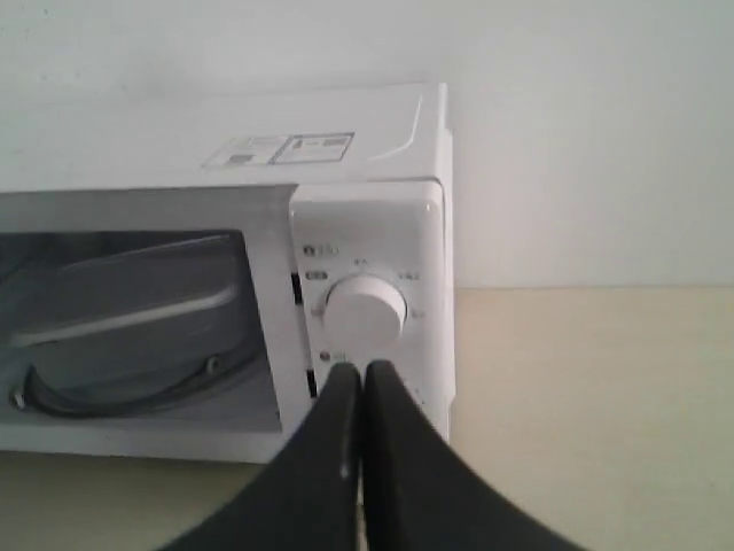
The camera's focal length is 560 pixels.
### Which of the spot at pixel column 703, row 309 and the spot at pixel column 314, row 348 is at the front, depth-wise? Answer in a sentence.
The spot at pixel column 314, row 348 is closer.

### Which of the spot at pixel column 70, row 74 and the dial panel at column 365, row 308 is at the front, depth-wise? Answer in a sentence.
The dial panel at column 365, row 308 is closer.

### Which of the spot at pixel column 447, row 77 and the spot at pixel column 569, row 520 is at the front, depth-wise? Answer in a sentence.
The spot at pixel column 569, row 520 is closer.

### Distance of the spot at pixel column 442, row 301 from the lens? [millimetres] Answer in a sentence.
It's roughly 316 millimeters from the lens.

